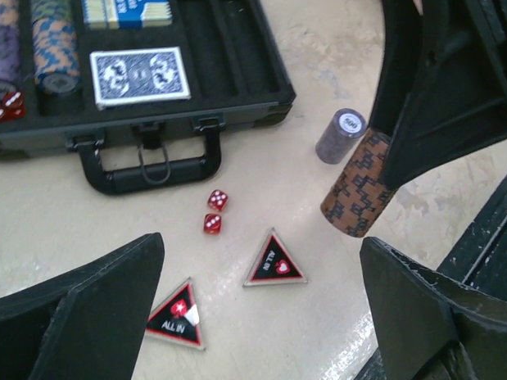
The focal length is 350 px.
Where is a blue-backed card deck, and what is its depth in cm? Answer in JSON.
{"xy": [138, 74], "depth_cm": 36.6}
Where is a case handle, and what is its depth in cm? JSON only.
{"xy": [171, 173], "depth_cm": 37.2}
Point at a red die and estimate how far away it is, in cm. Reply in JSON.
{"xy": [217, 200], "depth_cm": 37.7}
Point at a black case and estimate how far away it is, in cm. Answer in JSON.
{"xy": [244, 95], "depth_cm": 39.5}
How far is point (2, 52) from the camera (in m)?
0.334
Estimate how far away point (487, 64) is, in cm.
18.1
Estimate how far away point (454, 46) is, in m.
0.181
